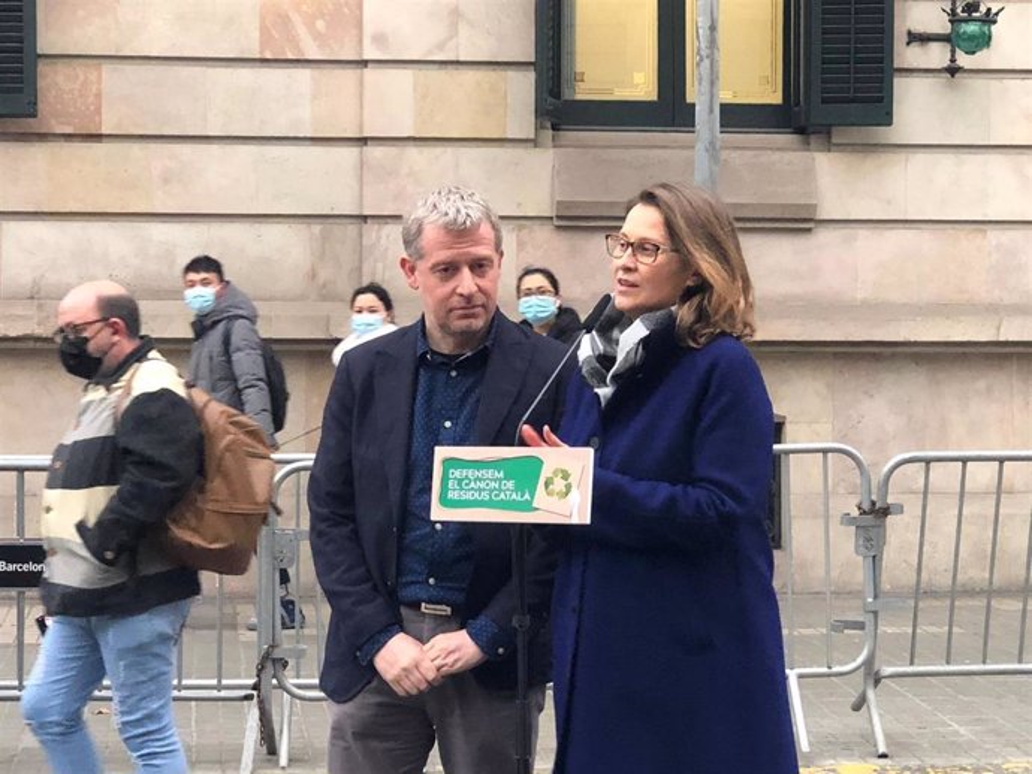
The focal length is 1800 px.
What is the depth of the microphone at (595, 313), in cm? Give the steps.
Edges: (610, 294), (583, 332)
True span across the line of sight: about 10.3 cm
Apparent span = sqrt((610 - 583)^2 + (332 - 294)^2) = 47 px
Distance = focal length * true span / apparent span = 1800 * 10.3 / 47 = 394.5 cm
